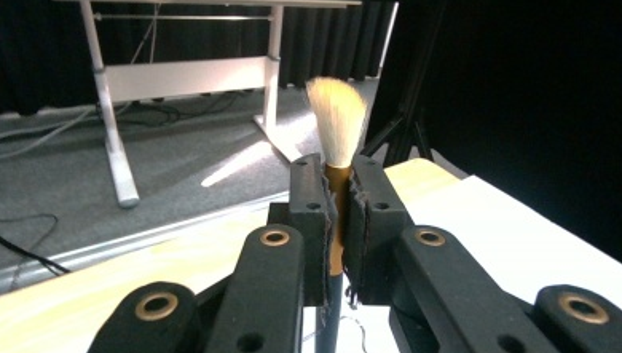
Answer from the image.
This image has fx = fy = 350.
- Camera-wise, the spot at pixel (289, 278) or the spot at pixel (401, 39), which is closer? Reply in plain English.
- The spot at pixel (289, 278) is nearer.
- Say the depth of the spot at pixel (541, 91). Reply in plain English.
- Close to 105 centimetres.
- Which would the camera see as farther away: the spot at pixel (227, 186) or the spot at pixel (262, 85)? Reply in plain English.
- The spot at pixel (262, 85) is the more distant one.
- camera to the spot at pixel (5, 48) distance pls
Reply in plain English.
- Roughly 143 centimetres.
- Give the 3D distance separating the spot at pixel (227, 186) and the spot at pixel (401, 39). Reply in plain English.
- It comes to 90 centimetres.
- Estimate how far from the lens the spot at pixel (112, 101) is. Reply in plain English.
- The spot at pixel (112, 101) sits about 137 centimetres away.
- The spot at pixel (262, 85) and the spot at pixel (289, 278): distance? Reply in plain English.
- Best guess: 173 centimetres.
